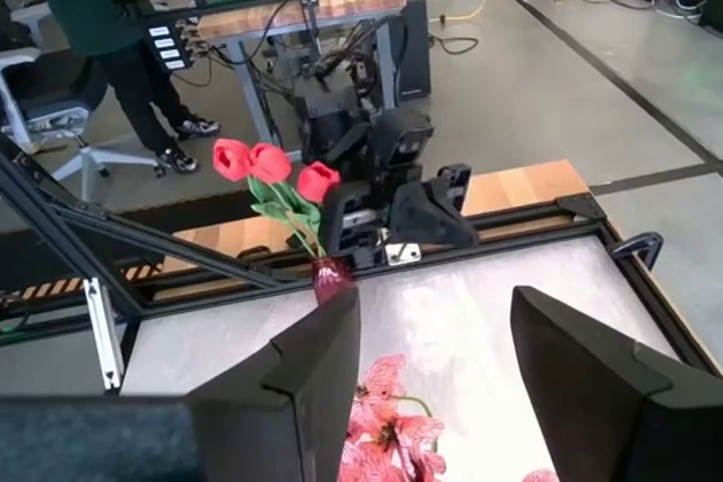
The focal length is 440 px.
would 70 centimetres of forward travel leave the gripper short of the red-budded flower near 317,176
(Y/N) N
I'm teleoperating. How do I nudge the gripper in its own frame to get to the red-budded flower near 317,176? 7.9 centimetres to the left; 3.5 centimetres down; 31.4 centimetres forward
